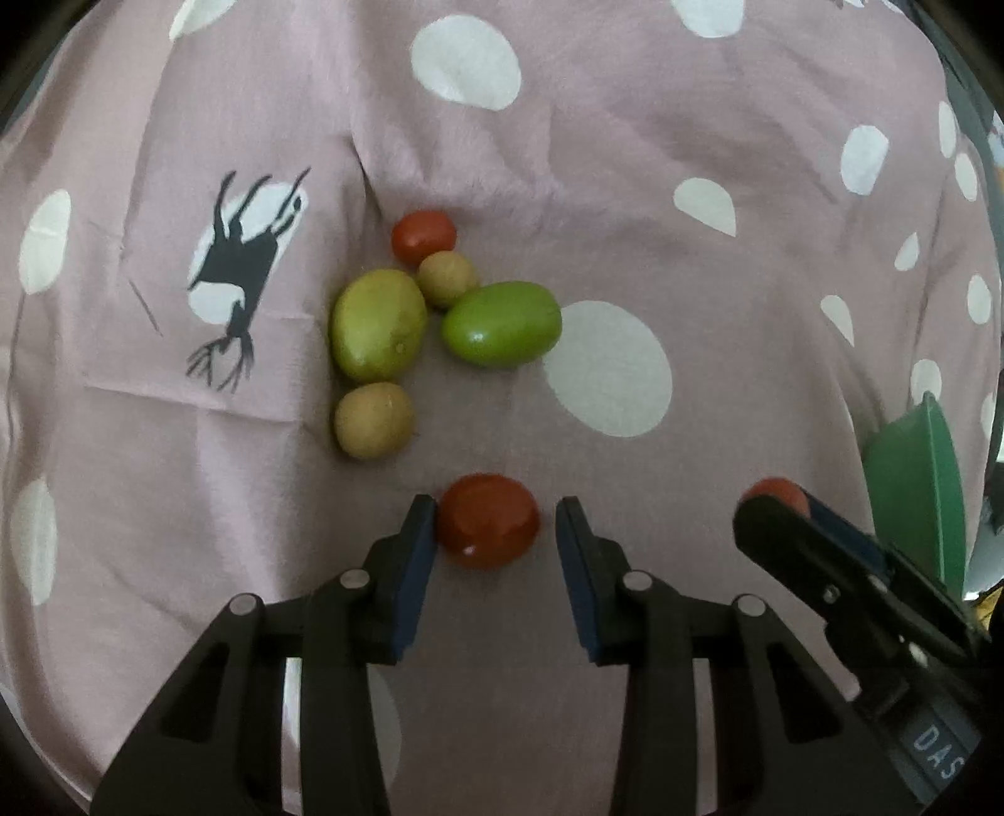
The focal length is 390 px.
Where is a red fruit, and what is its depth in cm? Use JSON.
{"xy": [489, 516], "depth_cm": 11.1}
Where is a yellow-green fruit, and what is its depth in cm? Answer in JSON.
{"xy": [378, 318], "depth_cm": 11.6}
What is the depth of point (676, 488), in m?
0.155
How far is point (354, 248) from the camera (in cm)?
13.2
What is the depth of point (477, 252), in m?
0.171
